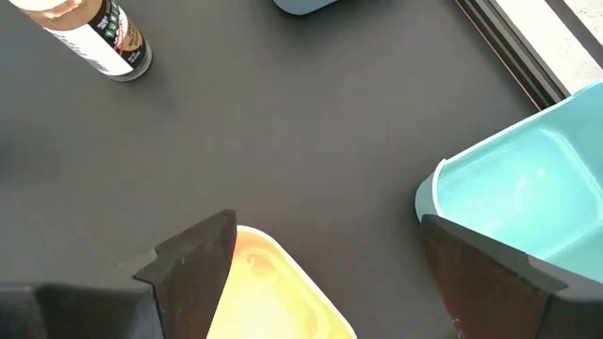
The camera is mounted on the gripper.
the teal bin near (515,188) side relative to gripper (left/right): right
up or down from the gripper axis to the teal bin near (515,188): down
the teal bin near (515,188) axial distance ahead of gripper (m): 0.185
